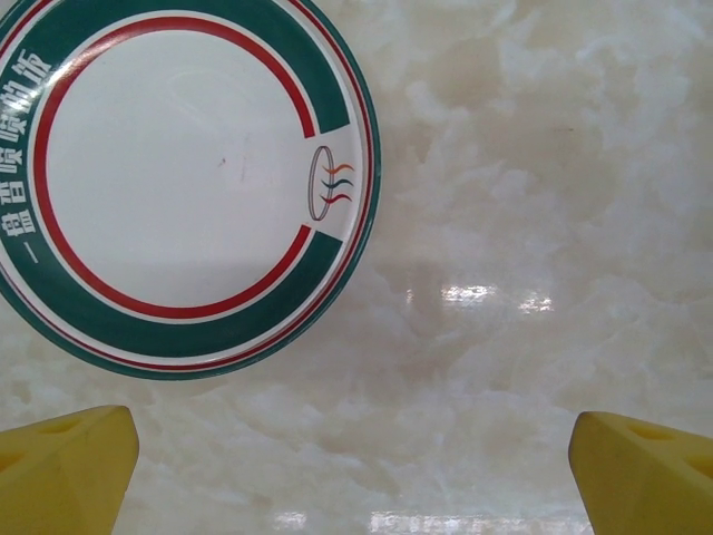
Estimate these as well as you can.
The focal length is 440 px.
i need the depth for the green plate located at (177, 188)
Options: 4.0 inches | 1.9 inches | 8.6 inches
8.6 inches
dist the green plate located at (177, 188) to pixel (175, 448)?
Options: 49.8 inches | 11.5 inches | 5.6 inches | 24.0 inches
5.6 inches
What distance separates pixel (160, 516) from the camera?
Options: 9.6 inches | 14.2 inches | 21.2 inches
9.6 inches
